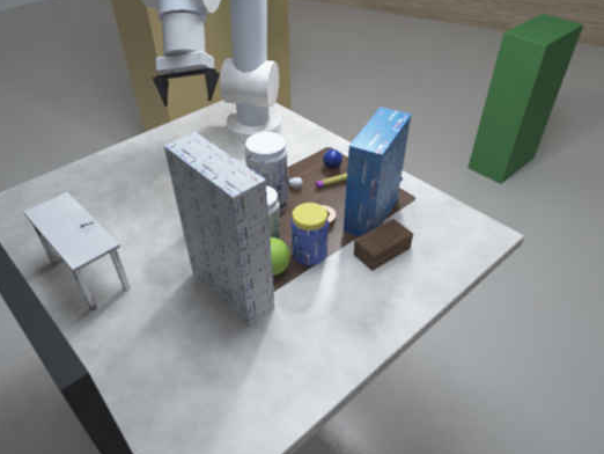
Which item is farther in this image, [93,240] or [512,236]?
[512,236]

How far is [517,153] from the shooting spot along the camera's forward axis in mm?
2398

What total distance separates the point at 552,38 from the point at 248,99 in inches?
58.91

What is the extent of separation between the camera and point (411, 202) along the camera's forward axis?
42.24 inches

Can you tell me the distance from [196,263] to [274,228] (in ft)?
0.515

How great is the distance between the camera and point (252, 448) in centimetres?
67.8

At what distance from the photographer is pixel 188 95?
2.289 metres

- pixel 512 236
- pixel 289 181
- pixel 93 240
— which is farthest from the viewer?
pixel 289 181

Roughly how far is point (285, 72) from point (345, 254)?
6.235ft

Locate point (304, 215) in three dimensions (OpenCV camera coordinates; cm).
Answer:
(0.5, -1.9, 88.1)

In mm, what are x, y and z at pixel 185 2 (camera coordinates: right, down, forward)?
(-193, -371, 830)

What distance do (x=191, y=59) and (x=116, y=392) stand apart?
1.799ft

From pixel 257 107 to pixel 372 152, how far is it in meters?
0.456

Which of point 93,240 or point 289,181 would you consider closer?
point 93,240

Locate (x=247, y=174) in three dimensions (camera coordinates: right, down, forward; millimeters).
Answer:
(-75, -72, 682)

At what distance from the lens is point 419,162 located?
8.527ft

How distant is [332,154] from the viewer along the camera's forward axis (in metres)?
1.133

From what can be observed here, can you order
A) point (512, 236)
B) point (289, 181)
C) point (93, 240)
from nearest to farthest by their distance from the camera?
point (93, 240)
point (512, 236)
point (289, 181)

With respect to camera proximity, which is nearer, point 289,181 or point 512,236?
point 512,236

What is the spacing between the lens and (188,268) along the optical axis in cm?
93.3

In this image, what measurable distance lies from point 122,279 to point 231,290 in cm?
21.2

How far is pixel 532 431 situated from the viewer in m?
1.529

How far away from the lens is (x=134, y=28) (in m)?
2.119
